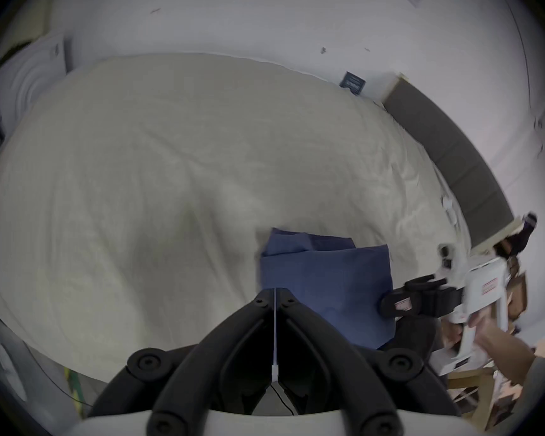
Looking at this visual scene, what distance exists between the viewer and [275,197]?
0.258 meters

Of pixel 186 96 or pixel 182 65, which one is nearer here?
pixel 186 96

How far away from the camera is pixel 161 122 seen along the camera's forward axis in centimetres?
24.7

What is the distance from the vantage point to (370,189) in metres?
0.365

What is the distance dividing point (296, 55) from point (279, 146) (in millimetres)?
917

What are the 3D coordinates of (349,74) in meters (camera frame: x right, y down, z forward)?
(0.504, -0.934, 0.850)

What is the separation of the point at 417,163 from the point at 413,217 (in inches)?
17.14

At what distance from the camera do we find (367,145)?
1.549ft

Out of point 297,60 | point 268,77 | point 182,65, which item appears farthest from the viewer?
point 297,60

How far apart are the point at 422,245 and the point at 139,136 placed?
665 mm

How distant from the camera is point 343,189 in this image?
0.323 metres

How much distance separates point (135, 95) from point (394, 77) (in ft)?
4.961

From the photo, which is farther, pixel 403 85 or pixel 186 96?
pixel 403 85

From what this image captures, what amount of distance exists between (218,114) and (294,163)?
0.177 metres

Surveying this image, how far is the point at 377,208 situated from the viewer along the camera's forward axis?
0.345 m

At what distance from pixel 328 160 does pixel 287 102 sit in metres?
0.220

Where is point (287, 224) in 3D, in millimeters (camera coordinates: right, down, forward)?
(21, 9, 244)

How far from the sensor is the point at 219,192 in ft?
0.752

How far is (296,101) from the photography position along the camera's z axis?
1.465ft

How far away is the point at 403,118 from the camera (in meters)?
0.871

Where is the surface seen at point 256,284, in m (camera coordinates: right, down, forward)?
(-0.019, 0.077, 0.199)

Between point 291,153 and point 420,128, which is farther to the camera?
point 420,128

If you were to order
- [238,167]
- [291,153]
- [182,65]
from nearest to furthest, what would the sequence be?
[238,167] → [291,153] → [182,65]
